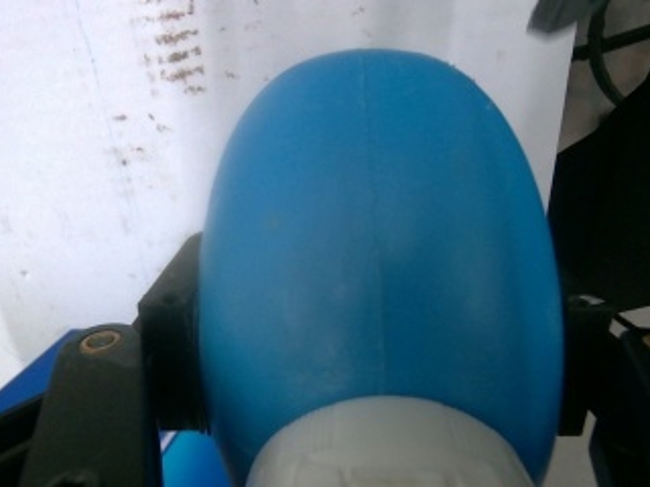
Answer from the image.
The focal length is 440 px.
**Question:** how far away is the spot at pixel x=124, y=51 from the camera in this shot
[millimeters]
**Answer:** ~279 millimeters.

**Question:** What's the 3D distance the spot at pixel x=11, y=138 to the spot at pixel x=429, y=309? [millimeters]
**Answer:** ~359 millimeters.

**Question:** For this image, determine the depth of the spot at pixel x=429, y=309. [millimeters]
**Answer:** ~65 millimeters.

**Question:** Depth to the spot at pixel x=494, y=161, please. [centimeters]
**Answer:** ~7.2 centimeters.

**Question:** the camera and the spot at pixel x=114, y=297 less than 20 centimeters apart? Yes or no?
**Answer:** No.

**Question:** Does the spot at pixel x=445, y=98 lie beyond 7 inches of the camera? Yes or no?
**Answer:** No.

